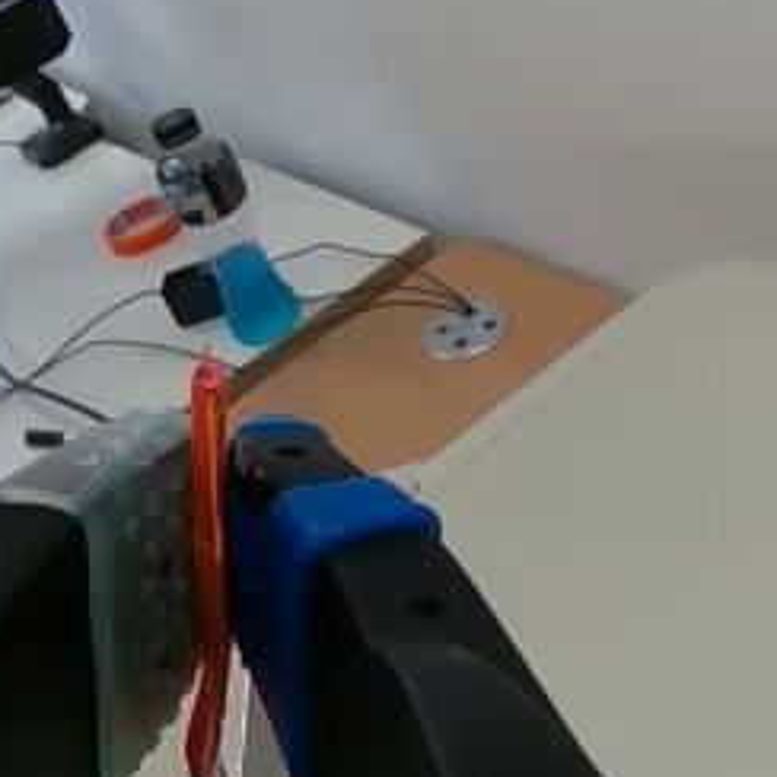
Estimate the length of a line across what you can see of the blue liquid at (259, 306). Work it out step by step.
Real size ~ 9.3 cm
Edge pixels: (230, 248), (276, 339)
Apparent size = sqrt((276 - 230)**2 + (339 - 248)**2) = 102 px
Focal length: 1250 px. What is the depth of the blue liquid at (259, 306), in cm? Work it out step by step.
Distance from the camera = focal length * real size / apparent size = 1250 * 9.3 / 102 = 114.0 cm
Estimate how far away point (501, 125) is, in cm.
104.2
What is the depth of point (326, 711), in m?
0.102
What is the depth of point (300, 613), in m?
0.104
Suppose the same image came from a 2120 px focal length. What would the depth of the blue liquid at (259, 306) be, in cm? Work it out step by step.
Distance from the camera = focal length * real size / apparent size = 2120 * 9.3 / 102 = 193.3 cm
